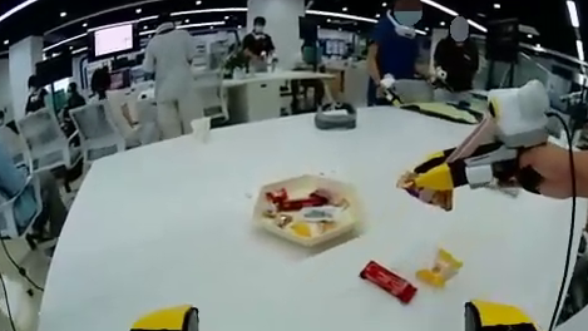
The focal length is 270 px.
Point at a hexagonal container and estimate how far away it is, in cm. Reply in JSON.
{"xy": [301, 186], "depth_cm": 57.9}
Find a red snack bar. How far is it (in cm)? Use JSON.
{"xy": [376, 273], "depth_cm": 36.2}
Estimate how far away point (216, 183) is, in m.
0.610
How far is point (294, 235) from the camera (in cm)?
41.3
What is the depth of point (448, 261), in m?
0.376
